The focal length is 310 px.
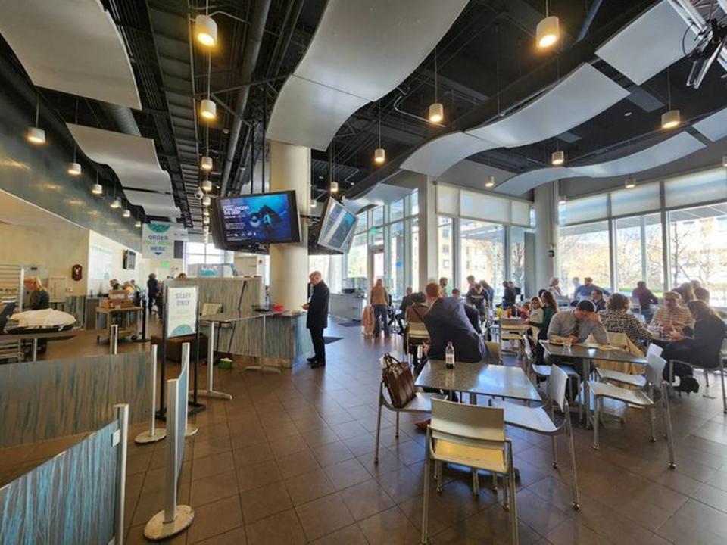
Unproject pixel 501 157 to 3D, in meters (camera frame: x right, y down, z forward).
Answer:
(4.34, -3.62, 9.80)

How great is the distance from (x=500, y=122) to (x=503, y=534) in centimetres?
559

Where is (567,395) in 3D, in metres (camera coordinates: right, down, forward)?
(2.45, 1.47, 3.74)

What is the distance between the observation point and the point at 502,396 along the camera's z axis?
2121 mm

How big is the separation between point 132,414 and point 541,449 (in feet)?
12.8

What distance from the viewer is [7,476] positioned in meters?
2.43

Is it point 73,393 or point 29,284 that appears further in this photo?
point 29,284

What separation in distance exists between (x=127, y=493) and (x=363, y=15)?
4425 mm

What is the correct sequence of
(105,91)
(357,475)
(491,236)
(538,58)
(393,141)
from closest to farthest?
(357,475) → (105,91) → (538,58) → (393,141) → (491,236)

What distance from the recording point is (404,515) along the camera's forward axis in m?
2.02

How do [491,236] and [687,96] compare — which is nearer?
[687,96]

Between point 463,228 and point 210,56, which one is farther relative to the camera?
point 463,228

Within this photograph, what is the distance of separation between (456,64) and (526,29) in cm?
132

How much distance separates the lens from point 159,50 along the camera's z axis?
4020mm

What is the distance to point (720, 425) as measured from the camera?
3309 mm

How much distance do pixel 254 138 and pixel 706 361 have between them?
7.67 meters

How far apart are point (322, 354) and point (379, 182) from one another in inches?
213

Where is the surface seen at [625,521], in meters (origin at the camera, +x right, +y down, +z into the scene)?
(1.64, 1.56, 1.95)

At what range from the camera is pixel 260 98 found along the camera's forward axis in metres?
5.97

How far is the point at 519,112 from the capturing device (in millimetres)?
5039

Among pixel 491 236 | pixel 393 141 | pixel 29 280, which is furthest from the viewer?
pixel 491 236

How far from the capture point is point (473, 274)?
32.8ft

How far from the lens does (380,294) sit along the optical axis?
27.3 ft
